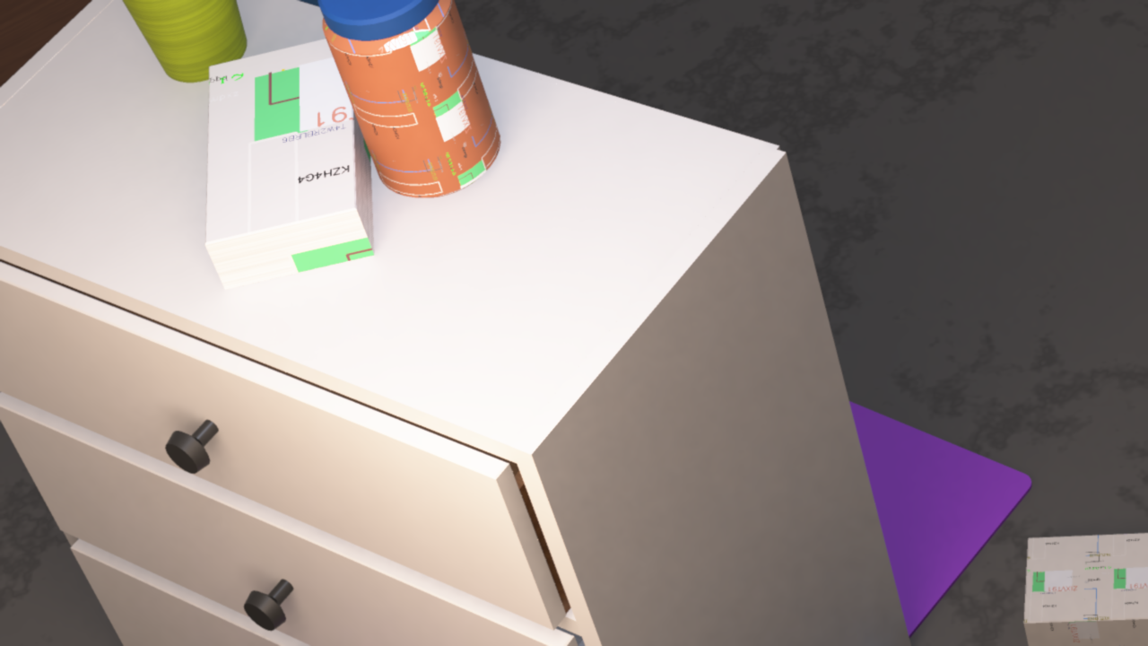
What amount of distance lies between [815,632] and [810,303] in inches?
9.33

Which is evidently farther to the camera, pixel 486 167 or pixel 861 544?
pixel 861 544

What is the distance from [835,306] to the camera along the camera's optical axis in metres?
2.214

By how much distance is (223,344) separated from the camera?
1.679 m

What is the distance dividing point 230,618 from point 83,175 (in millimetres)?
322

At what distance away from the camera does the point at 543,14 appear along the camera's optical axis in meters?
2.540

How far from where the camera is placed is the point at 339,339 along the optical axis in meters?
1.643

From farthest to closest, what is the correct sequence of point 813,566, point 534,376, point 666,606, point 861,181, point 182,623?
1. point 861,181
2. point 182,623
3. point 813,566
4. point 666,606
5. point 534,376

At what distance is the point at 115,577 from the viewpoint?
2009 millimetres

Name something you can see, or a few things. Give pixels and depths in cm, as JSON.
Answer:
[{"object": "box", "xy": [284, 168], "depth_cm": 169.8}]

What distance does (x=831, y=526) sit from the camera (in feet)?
6.007

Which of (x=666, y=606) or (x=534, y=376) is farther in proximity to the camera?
(x=666, y=606)

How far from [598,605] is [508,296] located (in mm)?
176

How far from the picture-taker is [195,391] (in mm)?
1716

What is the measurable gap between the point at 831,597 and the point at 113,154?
20.38 inches

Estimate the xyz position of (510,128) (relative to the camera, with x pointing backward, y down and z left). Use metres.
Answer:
(-1.734, -0.112, 0.037)

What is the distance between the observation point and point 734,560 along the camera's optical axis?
174.7 cm

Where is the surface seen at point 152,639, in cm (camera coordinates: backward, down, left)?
(-205.0, 21.6, 28.8)
